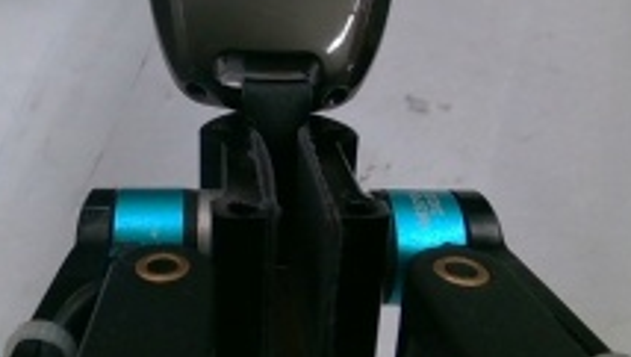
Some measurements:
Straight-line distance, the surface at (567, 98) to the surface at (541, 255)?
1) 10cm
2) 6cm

2) 6cm

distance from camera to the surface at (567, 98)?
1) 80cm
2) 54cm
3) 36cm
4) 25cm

4) 25cm

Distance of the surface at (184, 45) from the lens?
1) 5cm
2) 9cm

2) 9cm

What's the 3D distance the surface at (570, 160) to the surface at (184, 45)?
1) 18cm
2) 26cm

1) 18cm

